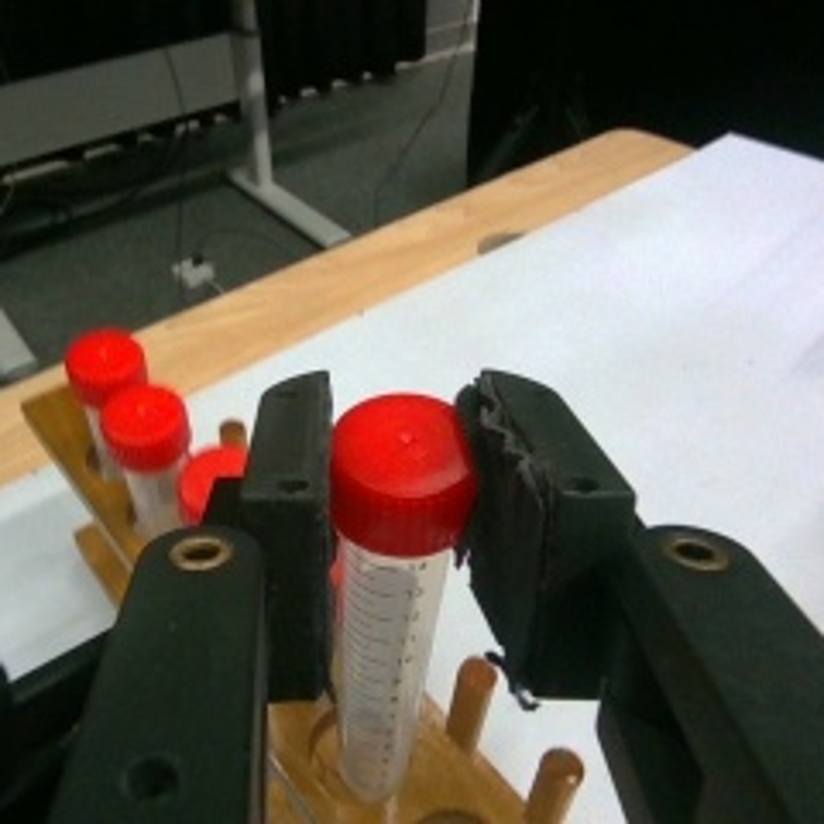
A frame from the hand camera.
- Is the red screw cap at pixel <142, 413> small enough across to fit a 0.05 m opening?
= Yes.
